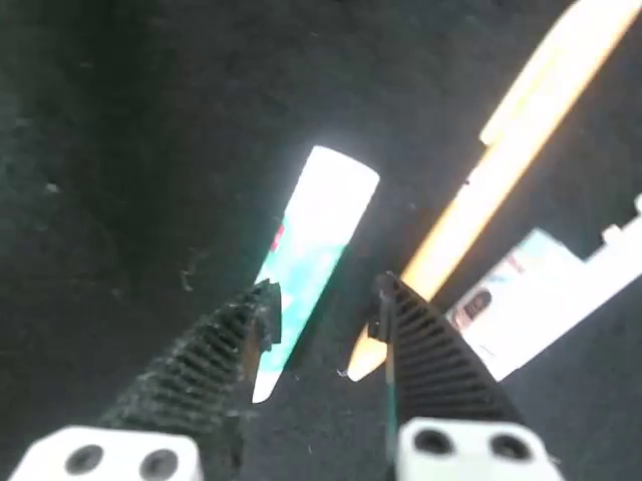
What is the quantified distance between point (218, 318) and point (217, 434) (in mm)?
34

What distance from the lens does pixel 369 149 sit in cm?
13.5

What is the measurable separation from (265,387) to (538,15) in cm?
14.2

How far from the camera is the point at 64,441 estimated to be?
0.248 ft

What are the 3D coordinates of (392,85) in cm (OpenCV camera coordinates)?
(2.2, -4.2, 12.9)

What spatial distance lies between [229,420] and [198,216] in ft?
0.231

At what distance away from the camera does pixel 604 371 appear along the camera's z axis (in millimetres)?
162

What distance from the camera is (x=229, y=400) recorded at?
0.089m

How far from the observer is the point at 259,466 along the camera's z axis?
0.174m

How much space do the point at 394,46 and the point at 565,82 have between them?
0.155 feet

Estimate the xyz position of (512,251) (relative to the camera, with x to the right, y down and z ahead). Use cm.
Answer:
(6.3, 0.5, 14.6)

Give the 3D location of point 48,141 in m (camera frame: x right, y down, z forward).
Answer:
(-0.078, -0.027, 0.133)

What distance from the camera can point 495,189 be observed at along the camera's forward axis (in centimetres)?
13.3

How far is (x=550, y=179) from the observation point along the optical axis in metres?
0.139

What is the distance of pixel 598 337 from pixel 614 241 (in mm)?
36

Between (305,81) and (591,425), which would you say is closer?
(305,81)

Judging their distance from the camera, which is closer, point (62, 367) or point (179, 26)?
point (179, 26)

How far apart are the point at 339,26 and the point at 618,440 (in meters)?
0.180

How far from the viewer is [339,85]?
0.424 ft

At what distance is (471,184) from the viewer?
0.134m
